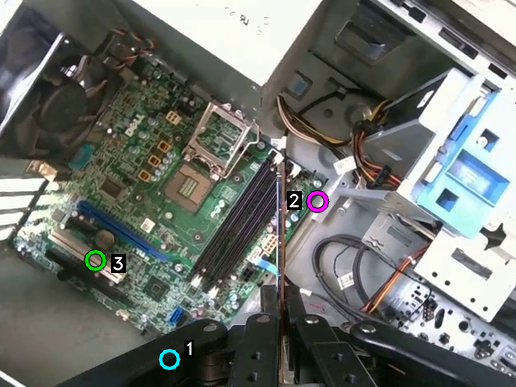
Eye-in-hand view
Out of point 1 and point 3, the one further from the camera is point 3.
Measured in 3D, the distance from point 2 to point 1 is 282 mm.
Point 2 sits 356 mm from the camera.
